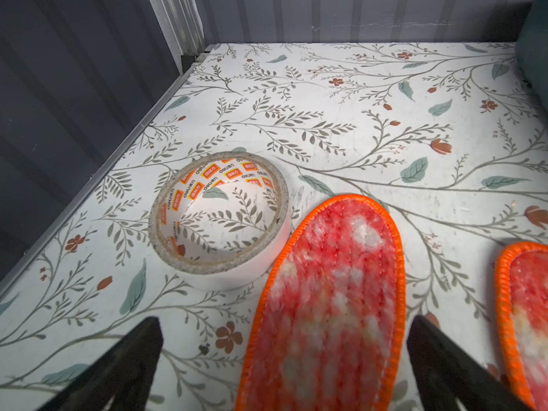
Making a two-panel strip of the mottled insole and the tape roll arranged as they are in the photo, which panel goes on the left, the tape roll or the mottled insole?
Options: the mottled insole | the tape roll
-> the tape roll
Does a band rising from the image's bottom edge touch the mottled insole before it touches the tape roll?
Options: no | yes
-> yes
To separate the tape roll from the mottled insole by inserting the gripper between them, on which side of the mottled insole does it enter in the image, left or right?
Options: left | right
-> left
